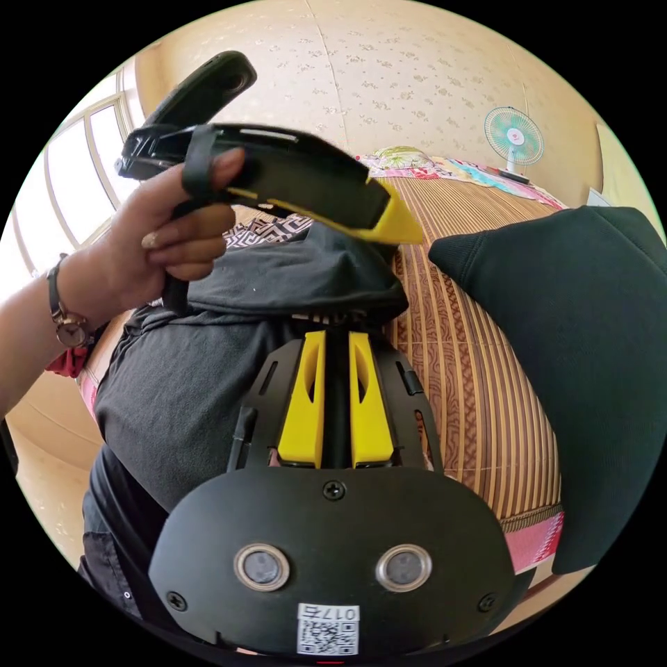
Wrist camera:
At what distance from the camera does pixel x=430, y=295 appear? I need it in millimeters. ~215 mm
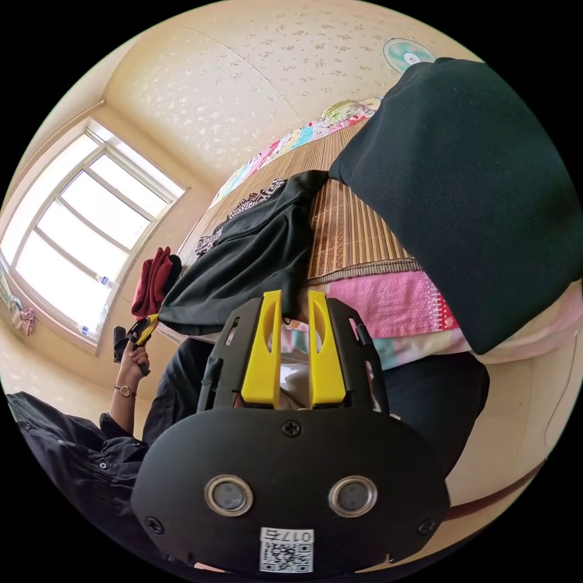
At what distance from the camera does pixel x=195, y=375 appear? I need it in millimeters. ~527 mm
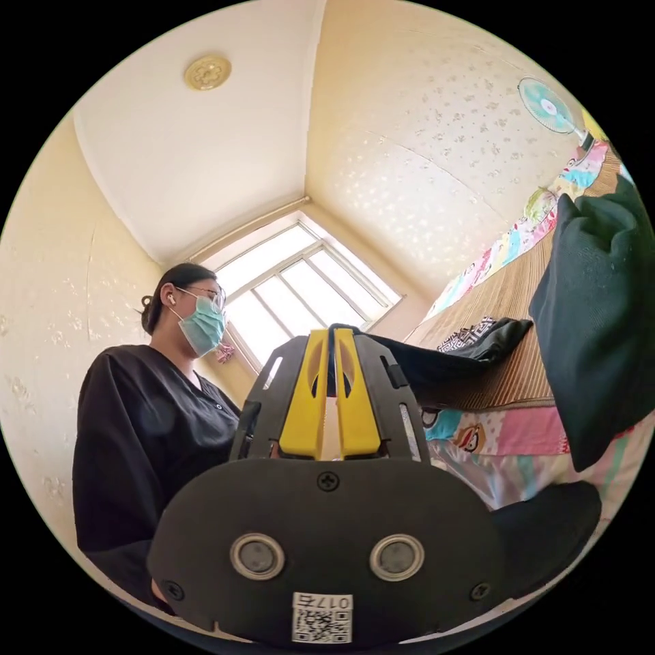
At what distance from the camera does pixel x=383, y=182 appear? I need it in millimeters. ~1947 mm
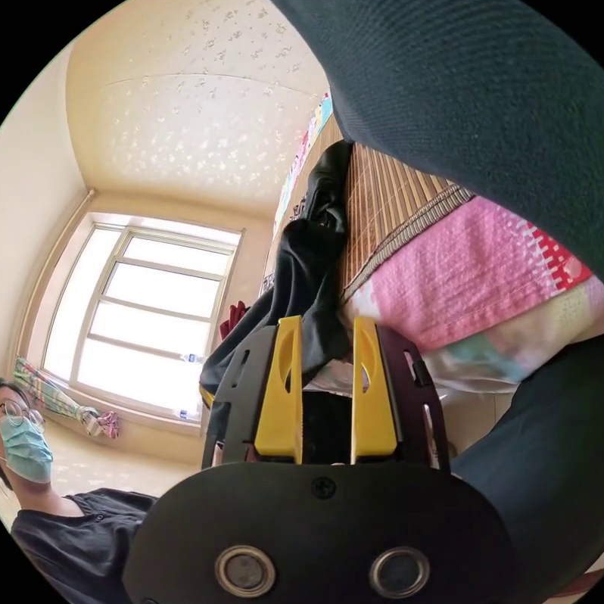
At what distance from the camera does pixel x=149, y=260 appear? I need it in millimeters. ~2396 mm
